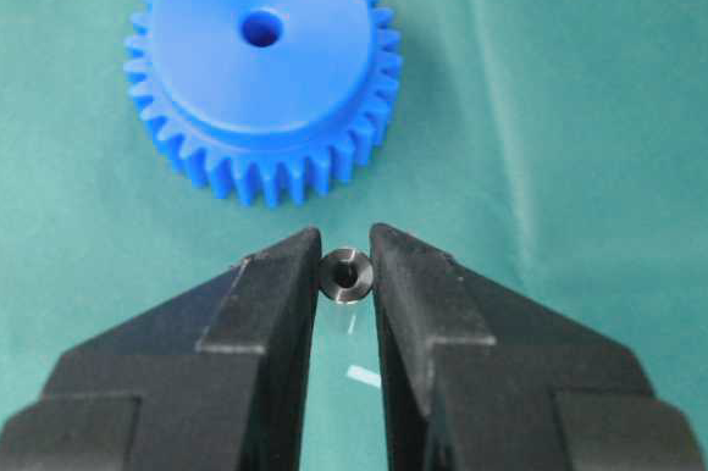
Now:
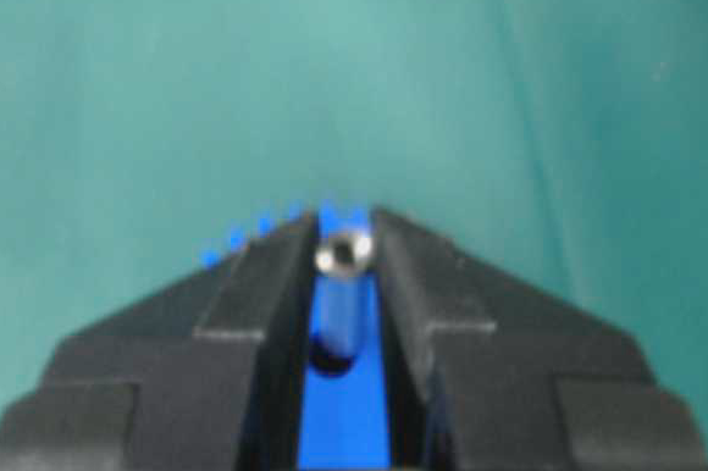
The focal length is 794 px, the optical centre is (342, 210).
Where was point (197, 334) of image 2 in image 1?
on the gripper
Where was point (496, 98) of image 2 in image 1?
out of view
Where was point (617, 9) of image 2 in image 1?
out of view
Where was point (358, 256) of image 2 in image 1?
moved
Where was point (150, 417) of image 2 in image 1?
on the gripper
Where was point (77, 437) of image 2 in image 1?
on the gripper
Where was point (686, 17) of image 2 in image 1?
out of view
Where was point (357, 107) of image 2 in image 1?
out of view
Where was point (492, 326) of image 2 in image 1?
on the gripper
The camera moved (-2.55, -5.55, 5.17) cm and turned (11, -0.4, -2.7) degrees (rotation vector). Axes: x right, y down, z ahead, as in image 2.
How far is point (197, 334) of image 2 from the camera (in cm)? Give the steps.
Same point in image 1: it moves with the camera, so can't triangulate
Depth by eye: about 8.9 cm
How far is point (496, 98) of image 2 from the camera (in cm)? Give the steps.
Same point in image 1: out of view, so can't triangulate
Depth by eye: about 23.4 cm
